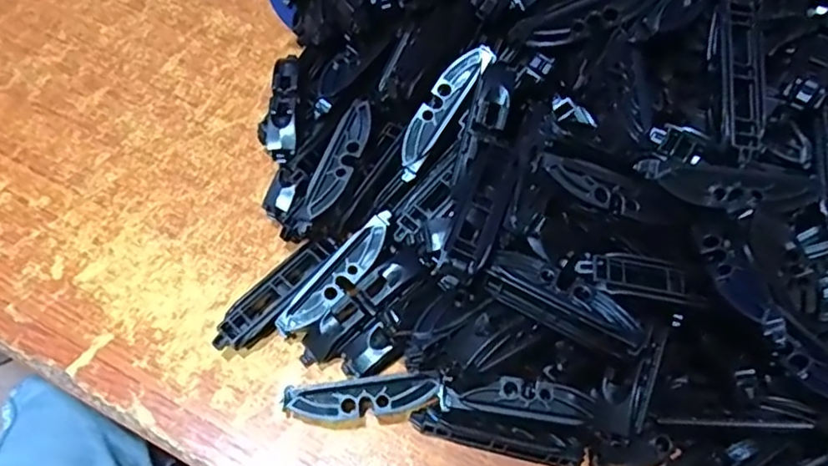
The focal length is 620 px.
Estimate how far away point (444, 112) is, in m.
0.328
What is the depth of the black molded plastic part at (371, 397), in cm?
30.4
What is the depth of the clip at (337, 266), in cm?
32.0
